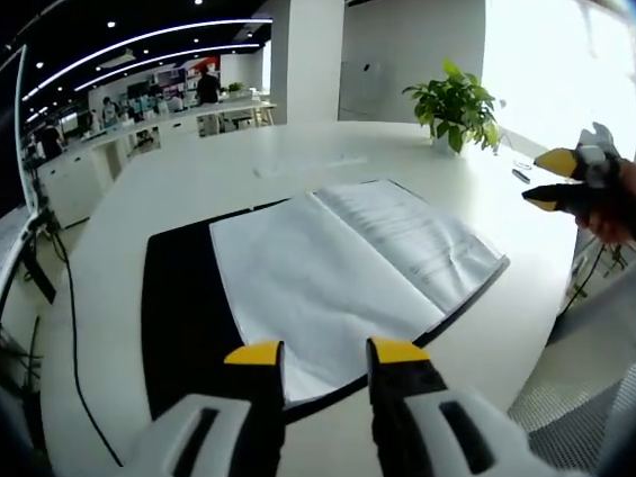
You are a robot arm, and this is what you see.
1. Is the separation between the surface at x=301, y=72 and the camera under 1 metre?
no
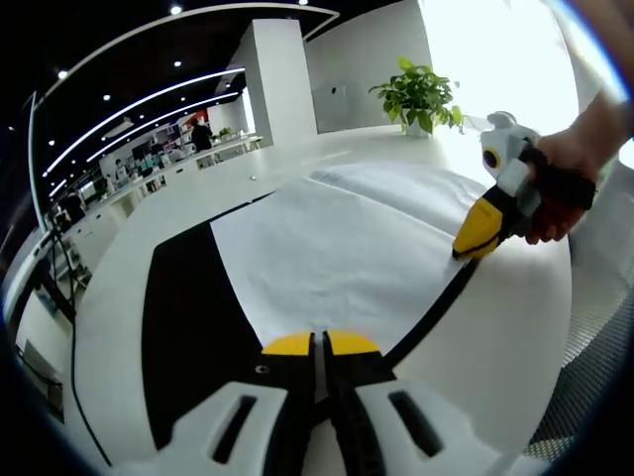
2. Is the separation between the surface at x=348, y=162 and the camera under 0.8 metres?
yes
